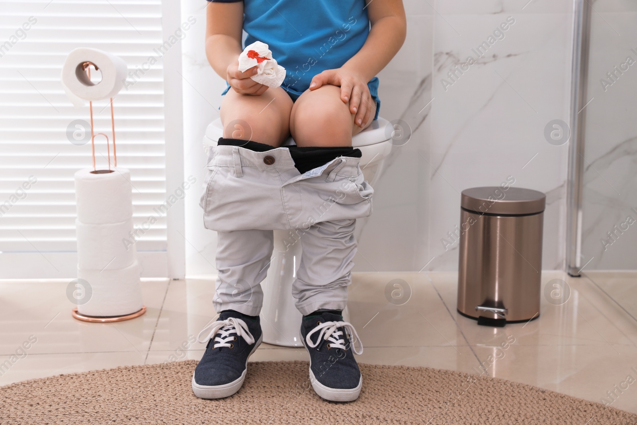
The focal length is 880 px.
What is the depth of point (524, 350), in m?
1.666
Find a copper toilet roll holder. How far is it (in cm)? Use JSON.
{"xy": [103, 171], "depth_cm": 180.2}
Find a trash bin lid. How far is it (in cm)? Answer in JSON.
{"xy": [503, 200], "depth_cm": 176.3}
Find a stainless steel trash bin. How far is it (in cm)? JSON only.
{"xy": [500, 254], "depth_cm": 176.9}
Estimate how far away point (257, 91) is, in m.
1.489
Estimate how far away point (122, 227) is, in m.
1.788
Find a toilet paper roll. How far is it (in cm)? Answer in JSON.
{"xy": [82, 81], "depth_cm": 175.3}
